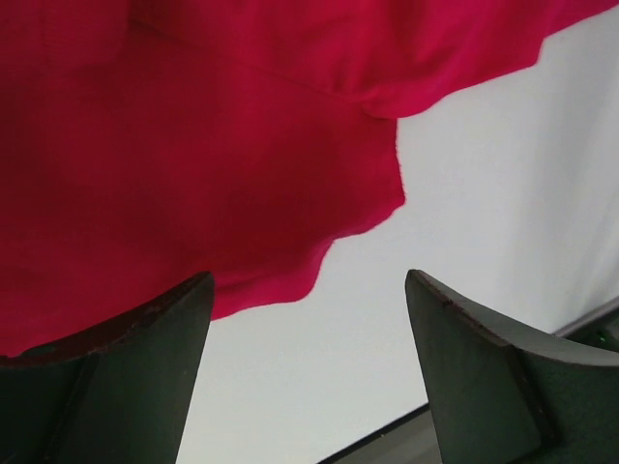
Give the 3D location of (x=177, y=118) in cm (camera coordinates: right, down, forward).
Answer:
(-4.4, -3.8, 12.2)

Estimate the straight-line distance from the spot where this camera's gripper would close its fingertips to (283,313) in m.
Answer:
0.054

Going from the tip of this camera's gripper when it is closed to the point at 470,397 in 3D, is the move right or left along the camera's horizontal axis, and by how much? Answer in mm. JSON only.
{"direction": "right", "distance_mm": 40}

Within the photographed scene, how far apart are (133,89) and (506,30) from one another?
0.523ft

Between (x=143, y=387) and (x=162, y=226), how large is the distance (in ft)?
0.211

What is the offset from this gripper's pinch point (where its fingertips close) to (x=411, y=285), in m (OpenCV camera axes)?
(0.039, 0.002, -0.005)

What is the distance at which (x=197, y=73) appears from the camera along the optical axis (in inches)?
4.63

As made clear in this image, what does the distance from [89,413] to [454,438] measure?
88 mm

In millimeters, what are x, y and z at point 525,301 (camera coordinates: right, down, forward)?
(188, 59, 332)

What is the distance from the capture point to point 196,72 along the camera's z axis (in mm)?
117

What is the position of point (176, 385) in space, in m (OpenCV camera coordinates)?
(-0.040, 0.044, 0.110)

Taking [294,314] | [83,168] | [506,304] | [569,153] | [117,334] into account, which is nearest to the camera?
[117,334]

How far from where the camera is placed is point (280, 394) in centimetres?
22.6

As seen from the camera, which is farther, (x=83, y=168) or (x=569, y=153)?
(x=569, y=153)

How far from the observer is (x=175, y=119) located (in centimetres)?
12.1

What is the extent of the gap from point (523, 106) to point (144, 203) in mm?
206

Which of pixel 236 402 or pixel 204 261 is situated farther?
pixel 236 402

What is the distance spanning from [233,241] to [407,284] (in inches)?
2.81

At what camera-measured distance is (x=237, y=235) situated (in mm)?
150

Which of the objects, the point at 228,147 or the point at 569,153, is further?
the point at 569,153

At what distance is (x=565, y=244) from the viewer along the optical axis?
1.044 feet

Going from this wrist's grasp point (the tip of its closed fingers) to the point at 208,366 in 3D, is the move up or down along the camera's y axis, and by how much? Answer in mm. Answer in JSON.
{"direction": "down", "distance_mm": 48}

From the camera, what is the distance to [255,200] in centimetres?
14.7

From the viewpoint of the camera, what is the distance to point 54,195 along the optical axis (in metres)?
0.118

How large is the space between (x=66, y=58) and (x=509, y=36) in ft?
0.579

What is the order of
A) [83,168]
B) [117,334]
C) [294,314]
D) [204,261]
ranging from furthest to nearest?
[294,314], [204,261], [83,168], [117,334]

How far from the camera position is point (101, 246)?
13.0cm
